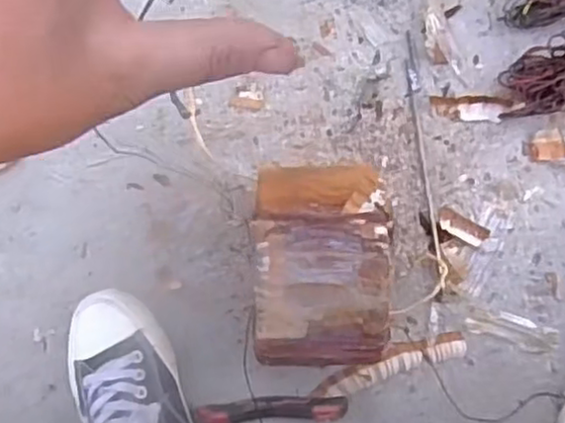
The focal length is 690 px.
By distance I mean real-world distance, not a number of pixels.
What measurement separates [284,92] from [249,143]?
0.062m

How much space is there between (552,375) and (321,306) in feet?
0.909

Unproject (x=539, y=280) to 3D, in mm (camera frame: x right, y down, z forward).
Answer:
(240, 64, 656)

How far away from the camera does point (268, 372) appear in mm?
643

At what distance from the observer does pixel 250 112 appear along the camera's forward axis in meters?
0.680

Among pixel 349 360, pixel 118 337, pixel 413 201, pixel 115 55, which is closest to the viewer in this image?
pixel 115 55

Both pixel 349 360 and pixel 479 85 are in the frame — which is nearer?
pixel 349 360

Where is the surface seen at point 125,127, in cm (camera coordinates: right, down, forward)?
(-15.5, -8.2, 67.4)

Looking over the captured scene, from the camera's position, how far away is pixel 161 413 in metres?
0.553

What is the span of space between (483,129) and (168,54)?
0.522 m

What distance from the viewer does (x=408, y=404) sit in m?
0.637

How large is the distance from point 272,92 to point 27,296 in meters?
0.308

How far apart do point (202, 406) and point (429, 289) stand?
238mm

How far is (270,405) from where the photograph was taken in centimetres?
61.2

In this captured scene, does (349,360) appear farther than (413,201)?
No

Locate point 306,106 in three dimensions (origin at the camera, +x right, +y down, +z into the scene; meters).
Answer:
(0.023, -0.104, 0.683)

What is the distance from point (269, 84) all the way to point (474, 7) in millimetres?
217

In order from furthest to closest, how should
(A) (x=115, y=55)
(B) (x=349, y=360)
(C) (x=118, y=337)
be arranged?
1. (C) (x=118, y=337)
2. (B) (x=349, y=360)
3. (A) (x=115, y=55)

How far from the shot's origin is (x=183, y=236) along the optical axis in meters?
0.666

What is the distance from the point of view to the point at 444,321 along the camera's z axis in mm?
649

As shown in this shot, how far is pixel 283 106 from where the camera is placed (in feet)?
2.236

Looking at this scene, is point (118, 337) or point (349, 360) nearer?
point (349, 360)

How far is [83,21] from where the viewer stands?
194 millimetres
